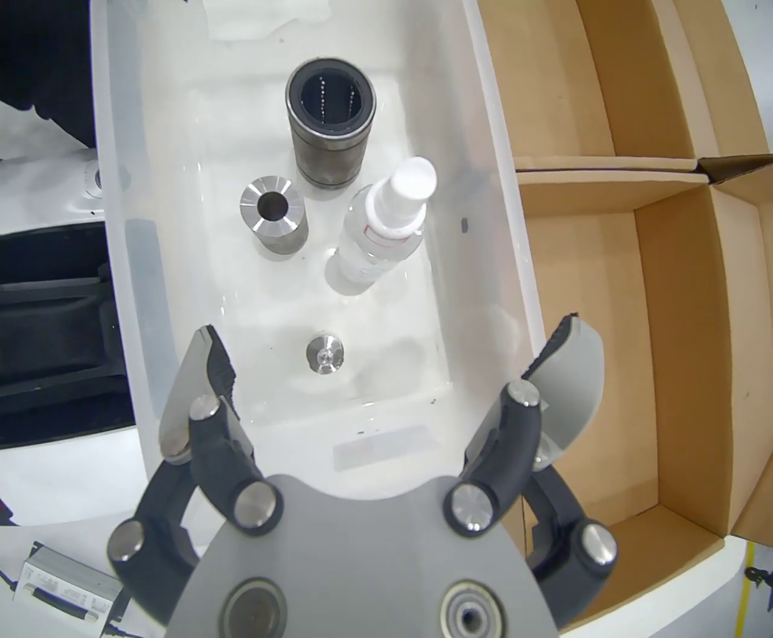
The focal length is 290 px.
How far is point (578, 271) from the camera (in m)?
0.26
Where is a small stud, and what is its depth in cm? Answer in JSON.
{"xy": [325, 353], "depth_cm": 21.8}
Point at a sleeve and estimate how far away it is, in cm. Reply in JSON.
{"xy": [275, 213], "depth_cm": 18.4}
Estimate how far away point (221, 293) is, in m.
0.21
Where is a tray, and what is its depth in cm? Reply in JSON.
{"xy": [116, 254], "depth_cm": 11.8}
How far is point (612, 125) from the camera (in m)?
0.27
